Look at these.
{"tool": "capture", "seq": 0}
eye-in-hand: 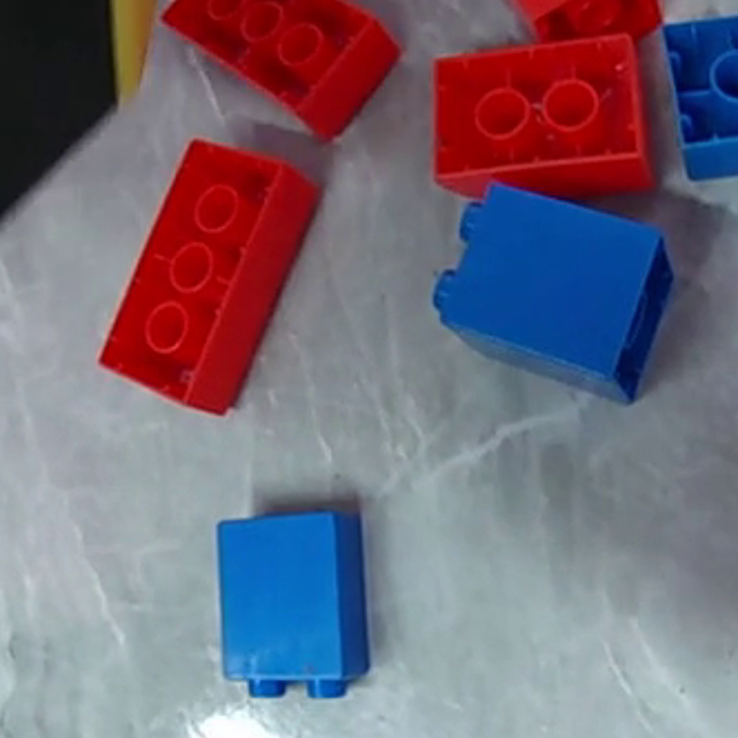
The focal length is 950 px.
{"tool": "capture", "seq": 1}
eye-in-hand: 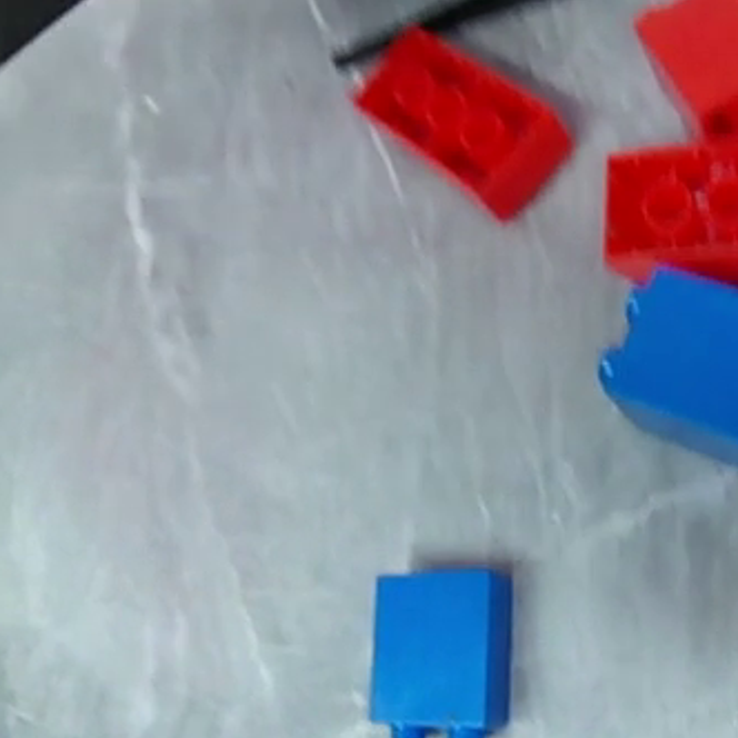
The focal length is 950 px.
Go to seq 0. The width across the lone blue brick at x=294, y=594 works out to thirty-four millimetres.
